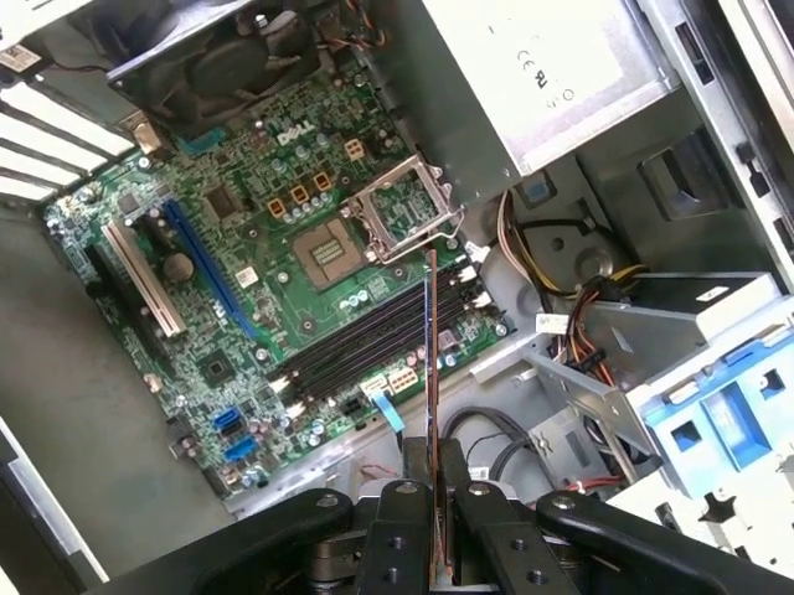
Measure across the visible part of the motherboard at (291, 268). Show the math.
Real span ≈ 24.9 cm
Endpoints: (131, 357), (443, 185)
Span in the image = √((443 - 131)² + (357 - 185)²) = 356 px
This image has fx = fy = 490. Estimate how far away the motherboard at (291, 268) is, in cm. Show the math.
Depth = focal length · real span / span in the image = 490 · 24.9 / 356 = 34.3 cm
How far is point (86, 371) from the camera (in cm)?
30.0
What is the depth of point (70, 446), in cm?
25.5
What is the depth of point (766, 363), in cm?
20.9
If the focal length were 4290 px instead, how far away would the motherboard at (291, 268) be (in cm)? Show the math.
Depth = focal length · real span / span in the image = 4290 · 24.9 / 356 = 300.1 cm
